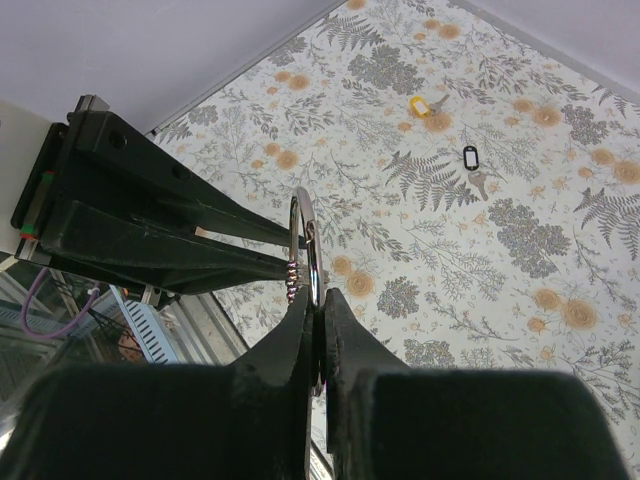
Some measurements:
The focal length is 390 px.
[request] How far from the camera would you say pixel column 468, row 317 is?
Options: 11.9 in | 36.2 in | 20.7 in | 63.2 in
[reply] 20.7 in
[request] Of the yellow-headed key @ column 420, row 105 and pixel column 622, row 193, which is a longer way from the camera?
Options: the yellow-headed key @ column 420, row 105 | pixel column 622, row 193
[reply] the yellow-headed key @ column 420, row 105
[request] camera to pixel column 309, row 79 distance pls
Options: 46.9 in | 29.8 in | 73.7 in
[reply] 29.8 in
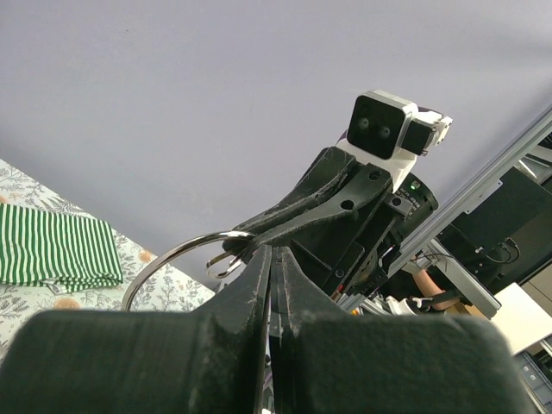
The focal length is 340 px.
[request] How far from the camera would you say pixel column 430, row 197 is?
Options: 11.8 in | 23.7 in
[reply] 11.8 in
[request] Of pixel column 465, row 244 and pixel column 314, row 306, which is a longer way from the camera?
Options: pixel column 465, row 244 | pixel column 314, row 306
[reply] pixel column 465, row 244
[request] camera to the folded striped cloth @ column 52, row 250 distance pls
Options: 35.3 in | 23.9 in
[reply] 23.9 in
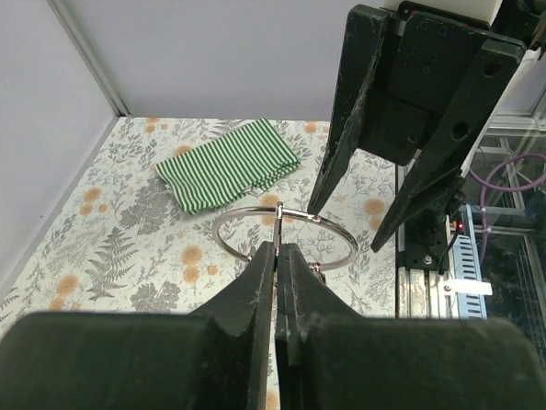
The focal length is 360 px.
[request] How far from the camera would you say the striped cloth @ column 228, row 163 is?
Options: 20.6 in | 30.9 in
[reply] 30.9 in
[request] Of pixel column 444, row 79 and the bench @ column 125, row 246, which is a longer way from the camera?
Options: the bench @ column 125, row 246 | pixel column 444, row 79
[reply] the bench @ column 125, row 246
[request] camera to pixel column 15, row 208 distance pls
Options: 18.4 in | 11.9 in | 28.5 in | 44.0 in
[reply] 28.5 in
